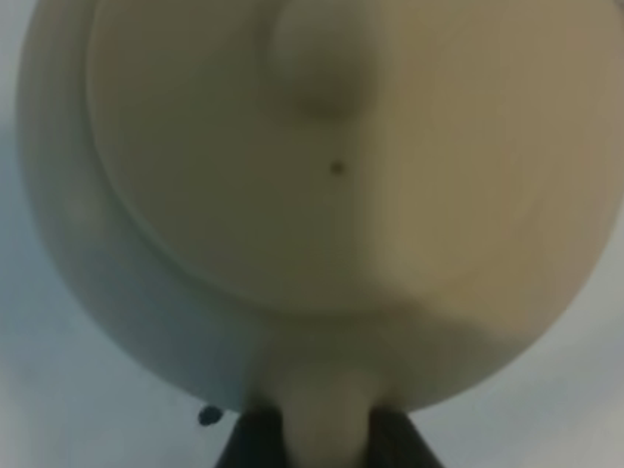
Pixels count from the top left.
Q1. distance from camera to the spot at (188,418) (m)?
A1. approximately 0.251 meters

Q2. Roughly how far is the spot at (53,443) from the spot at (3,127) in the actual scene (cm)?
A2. approximately 9.4 centimeters

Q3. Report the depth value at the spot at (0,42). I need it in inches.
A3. approximately 10.6 inches

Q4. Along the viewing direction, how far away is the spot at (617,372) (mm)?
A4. approximately 232 millimeters

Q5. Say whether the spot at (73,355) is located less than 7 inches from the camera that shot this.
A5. no

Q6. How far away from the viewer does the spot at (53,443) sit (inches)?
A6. approximately 10.1 inches

